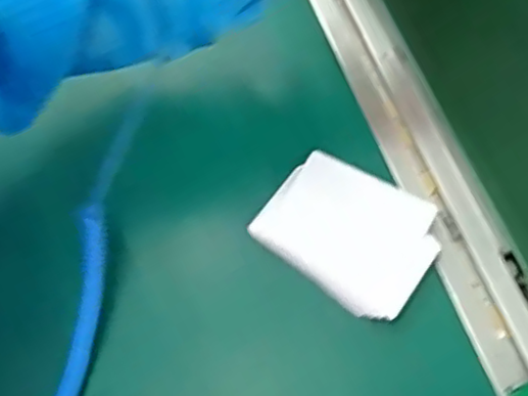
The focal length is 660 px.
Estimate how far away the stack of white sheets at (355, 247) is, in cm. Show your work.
Endpoints: (286, 179), (422, 282)
Real span: about 10.5 cm
Span in the image = sqrt((422 - 286)^2 + (282 - 179)^2) = 171 px
Depth = focal length * real span / span in the image = 660 * 10.5 / 171 = 40.5 cm
